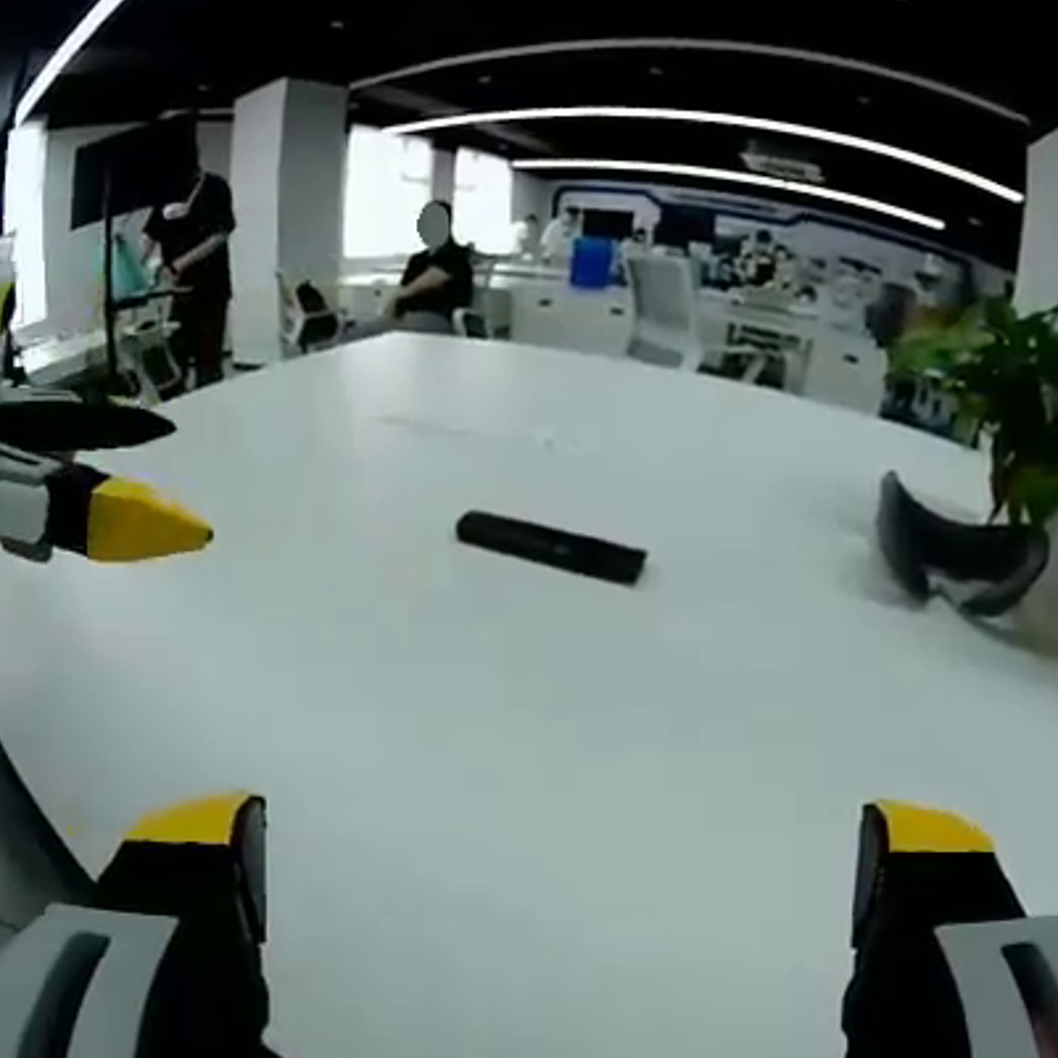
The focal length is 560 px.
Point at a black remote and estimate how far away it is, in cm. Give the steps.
Pixel: (536, 544)
Endpoints: (457, 524), (639, 569)
Apparent size = √((639 − 457)² + (569 − 524)²) = 187 px
Real size ≈ 15.0 cm
Depth = focal length × real size ÷ apparent size = 560 × 15.0 ÷ 187 = 44.9 cm
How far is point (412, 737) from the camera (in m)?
0.269
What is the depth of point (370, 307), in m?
3.114
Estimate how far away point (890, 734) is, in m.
0.278
